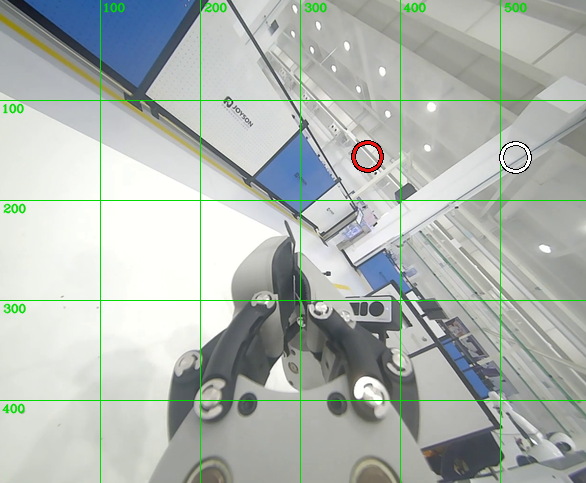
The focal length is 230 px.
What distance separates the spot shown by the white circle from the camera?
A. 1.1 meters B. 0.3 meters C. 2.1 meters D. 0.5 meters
C

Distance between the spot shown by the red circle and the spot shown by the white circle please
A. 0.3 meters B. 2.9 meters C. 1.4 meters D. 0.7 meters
B

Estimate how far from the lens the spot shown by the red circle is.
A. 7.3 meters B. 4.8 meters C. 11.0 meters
B

